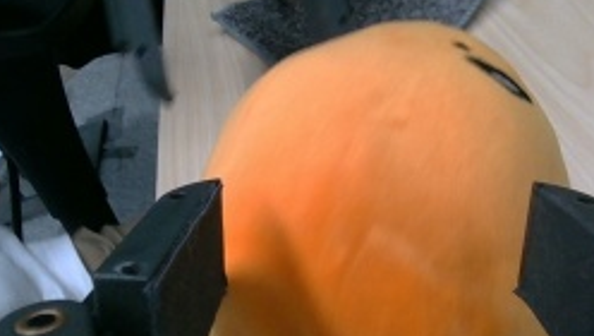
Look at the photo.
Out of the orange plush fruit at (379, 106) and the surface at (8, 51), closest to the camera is the orange plush fruit at (379, 106).
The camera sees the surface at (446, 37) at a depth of 159 millimetres.
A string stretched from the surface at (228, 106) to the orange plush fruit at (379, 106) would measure 205 millimetres.
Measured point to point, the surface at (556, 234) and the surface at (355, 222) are 51 millimetres apart.
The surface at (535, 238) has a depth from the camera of 93 millimetres.
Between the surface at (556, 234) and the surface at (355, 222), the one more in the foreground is the surface at (556, 234).
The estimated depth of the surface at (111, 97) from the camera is 1646 millimetres.
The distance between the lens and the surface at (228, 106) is 331 millimetres.
